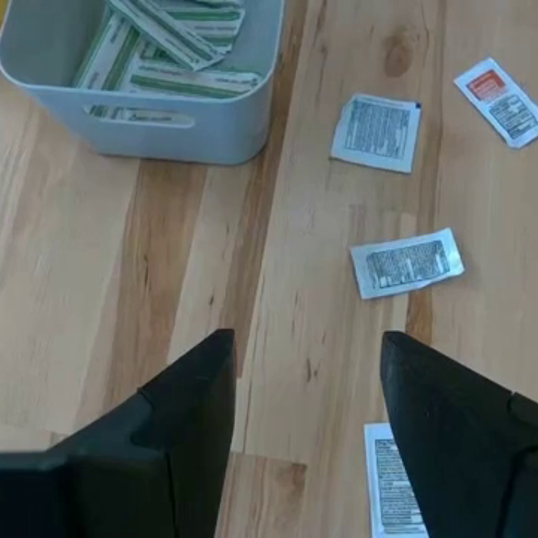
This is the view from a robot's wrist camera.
fingertip-to-small white packet at column 487, row 87 lateral offset (inches): right by 5
